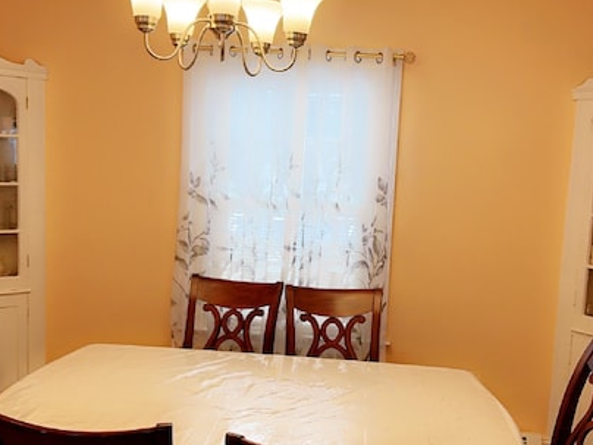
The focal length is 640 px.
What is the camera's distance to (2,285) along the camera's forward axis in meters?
3.21

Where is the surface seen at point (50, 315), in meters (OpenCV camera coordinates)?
(-1.28, 0.48, 3.34)

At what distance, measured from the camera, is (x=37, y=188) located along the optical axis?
326 centimetres

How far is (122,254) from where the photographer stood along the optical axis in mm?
3316

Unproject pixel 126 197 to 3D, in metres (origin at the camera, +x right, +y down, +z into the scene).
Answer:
(-0.87, -0.13, 3.29)

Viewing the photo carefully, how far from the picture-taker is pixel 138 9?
183cm

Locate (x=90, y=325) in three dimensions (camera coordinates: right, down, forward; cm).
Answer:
(-108, 54, 336)

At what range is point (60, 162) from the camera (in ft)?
10.8

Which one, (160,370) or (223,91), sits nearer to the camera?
(160,370)

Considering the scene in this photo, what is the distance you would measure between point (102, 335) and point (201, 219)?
0.84m

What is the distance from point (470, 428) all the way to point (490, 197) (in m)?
1.57

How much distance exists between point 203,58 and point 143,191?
0.73m

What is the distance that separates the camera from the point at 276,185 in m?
3.15

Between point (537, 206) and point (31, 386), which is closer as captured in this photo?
point (31, 386)

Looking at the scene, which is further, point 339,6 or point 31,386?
point 339,6

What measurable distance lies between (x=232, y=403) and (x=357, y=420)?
0.39 meters

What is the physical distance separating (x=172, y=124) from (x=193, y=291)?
3.10ft

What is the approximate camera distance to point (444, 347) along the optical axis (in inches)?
127

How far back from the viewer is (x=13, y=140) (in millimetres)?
3213

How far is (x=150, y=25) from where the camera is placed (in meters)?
1.87

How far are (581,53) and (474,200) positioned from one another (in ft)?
2.77
